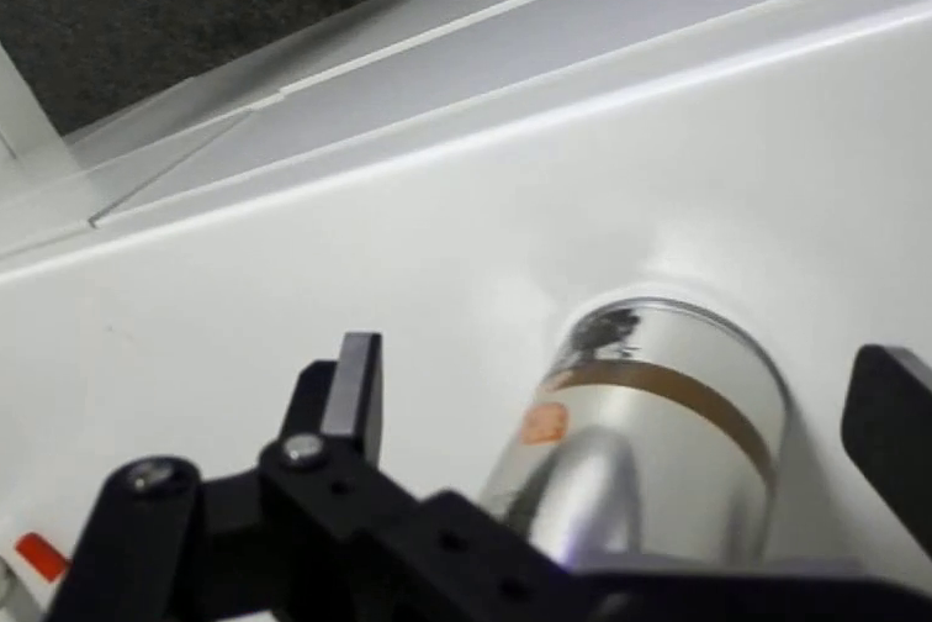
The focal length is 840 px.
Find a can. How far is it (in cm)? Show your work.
Position in the image: (665, 448)
Edge pixels: (524, 414), (780, 461)
Size in the image = sqrt((780 - 524)^2 + (461 - 414)^2) = 260 px
True size: about 7.1 cm
Depth = focal length * true size / size in the image = 840 * 7.1 / 260 = 22.9 cm
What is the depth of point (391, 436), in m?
0.354
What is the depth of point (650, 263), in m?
0.250
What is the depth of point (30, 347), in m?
0.460
